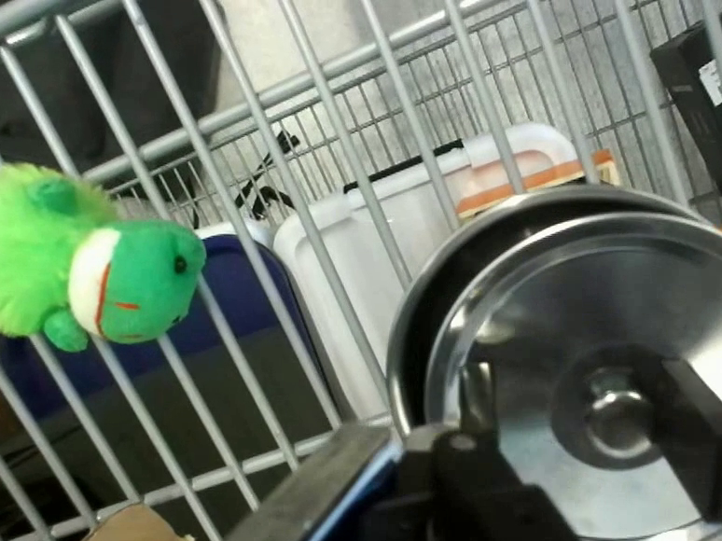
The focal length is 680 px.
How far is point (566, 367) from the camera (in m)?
0.18
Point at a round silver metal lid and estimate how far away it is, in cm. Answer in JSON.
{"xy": [631, 287], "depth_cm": 17.2}
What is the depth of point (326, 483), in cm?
10.8
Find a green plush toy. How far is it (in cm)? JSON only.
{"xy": [66, 271], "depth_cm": 18.8}
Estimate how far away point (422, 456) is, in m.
0.12
